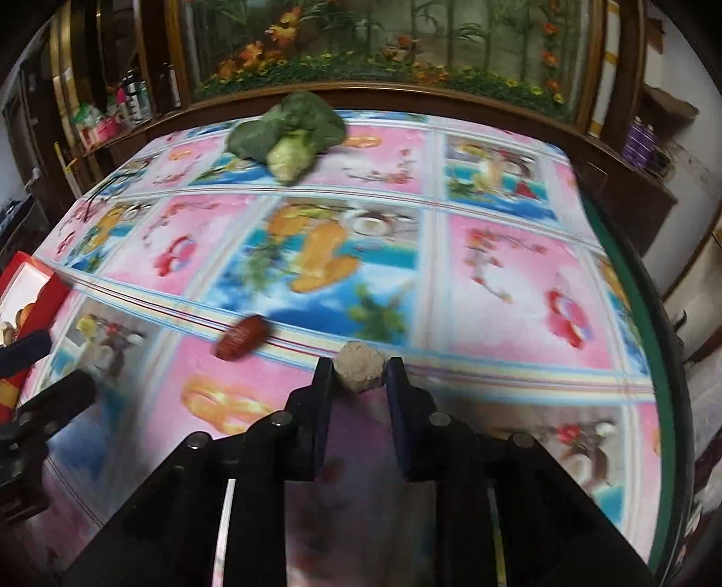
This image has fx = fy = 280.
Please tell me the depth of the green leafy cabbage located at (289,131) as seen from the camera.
~22.6 centimeters
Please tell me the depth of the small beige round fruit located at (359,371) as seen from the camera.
~11.5 centimeters
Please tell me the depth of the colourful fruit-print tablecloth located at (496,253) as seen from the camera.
~18.0 centimeters
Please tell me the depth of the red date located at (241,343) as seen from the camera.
~12.3 centimeters
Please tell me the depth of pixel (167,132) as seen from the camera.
~94.7 centimeters
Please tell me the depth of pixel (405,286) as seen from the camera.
~16.0 centimeters
